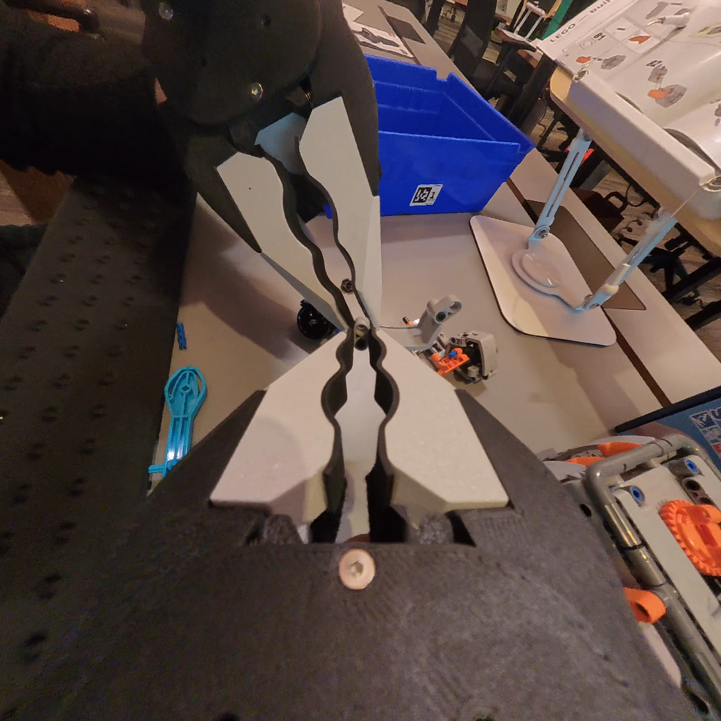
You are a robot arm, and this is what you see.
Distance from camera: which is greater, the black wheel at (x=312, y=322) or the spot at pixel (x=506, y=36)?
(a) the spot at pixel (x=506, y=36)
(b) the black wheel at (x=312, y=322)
a
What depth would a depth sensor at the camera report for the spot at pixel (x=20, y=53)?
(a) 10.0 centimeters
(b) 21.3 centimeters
b
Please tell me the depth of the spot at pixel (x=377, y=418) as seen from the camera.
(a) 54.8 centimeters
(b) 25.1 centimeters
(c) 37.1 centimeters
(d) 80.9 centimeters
b
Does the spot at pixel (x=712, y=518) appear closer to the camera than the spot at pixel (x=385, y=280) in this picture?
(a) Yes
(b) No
a
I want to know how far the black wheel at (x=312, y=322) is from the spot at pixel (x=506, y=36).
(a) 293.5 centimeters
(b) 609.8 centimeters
a
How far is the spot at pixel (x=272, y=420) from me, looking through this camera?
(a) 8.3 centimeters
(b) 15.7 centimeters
a
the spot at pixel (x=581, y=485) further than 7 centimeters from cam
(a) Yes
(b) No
a
